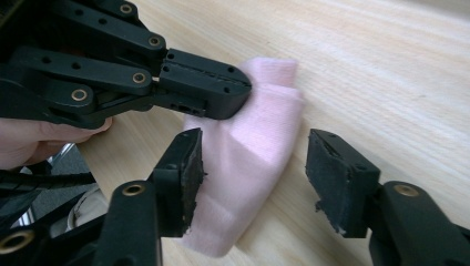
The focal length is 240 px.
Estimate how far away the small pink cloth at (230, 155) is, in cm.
11.6
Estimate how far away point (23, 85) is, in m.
0.083
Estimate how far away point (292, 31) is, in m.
0.154
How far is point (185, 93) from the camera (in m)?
0.107
